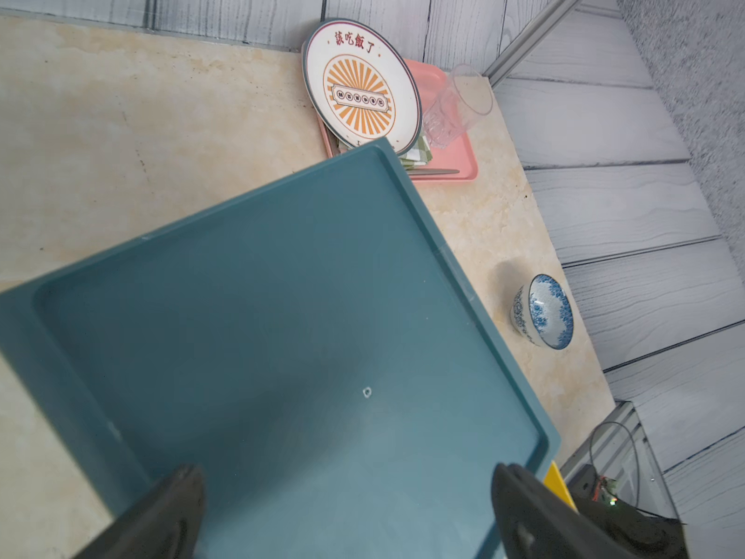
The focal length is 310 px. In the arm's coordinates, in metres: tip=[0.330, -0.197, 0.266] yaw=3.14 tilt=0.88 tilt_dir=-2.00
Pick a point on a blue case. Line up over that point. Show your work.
Blue case: at (208, 346)
Going straight down, the gripper lands at: (302, 456)
Offset right in the image ≈ -0.038 m
Offset up in the image ≈ 0.037 m
Image right, in the arm's axes = (cos(yaw), sin(yaw)) = (cos(3.14), sin(3.14)) = (-1.000, 0.002)
Image up, in the arm's axes = (-sin(yaw), cos(yaw)) = (-0.002, -1.000)
Move = offset right * image right + offset up * image up = -0.038 * (-1.000, 0.002) + 0.037 * (-0.002, -1.000) = (0.038, -0.037) m
New position = tip + move = (0.330, -0.197) + (0.038, -0.037) = (0.368, -0.234) m
Distance to move = sqrt(0.038^2 + (-0.037)^2) = 0.053 m
Lined up before the move (within 0.02 m)? 0.053 >= 0.02, so no
